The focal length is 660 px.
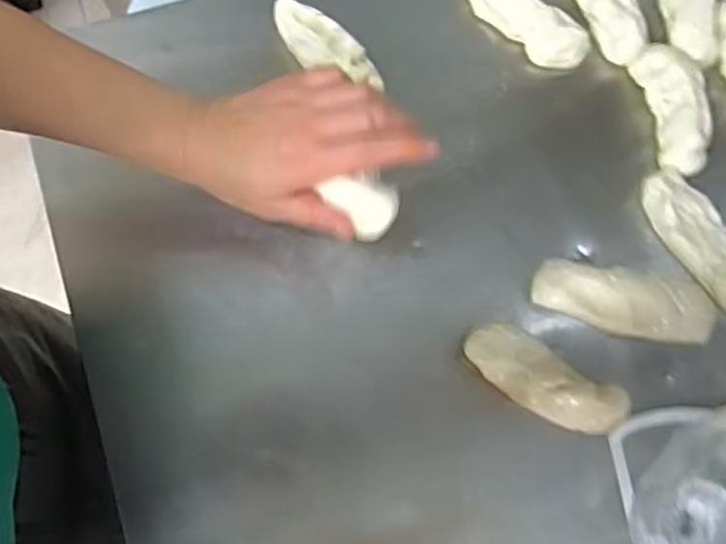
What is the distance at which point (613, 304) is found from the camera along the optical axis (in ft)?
1.58

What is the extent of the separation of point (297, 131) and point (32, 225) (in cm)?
123.1

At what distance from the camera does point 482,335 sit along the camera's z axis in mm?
479

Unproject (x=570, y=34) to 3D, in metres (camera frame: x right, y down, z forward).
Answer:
(0.165, -0.189, 0.526)

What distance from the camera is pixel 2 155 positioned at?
1.43 meters

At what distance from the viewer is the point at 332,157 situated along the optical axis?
392mm

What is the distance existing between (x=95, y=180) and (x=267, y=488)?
12.27 inches

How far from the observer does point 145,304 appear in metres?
0.61

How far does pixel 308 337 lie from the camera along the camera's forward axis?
51.0 centimetres

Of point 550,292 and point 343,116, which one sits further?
point 550,292

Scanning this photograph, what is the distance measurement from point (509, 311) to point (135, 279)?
345mm

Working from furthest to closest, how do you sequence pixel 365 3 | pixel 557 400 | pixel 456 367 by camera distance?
pixel 365 3, pixel 456 367, pixel 557 400

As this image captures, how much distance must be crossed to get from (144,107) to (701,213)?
1.336ft

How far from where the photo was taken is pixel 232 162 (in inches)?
15.65

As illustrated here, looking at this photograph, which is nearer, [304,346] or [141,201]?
[304,346]

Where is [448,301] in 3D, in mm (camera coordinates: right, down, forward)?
(64, 23, 502)

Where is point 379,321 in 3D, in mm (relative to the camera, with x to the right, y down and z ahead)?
(13, 38, 506)

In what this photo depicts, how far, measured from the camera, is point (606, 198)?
0.53m

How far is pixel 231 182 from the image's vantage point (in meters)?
0.41

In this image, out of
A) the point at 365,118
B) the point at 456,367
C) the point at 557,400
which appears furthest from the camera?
the point at 456,367

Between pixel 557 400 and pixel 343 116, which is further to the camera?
pixel 557 400

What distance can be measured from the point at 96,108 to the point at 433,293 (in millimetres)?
268

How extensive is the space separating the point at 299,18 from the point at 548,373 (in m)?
0.33
